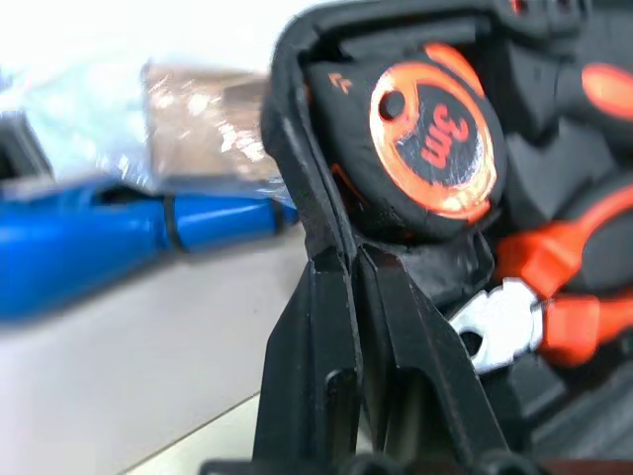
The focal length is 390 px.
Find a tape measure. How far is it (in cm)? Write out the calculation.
Pixel: (407, 129)
Edge pixels: (397, 62), (426, 237)
Size in the image = √((426 − 397)² + (237 − 62)²) = 177 px
Real size ≈ 4.6 cm
Depth = focal length × real size ÷ size in the image = 390 × 4.6 ÷ 177 = 10.1 cm
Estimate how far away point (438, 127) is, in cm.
10.3
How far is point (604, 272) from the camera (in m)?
0.128
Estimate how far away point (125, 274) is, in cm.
25.8
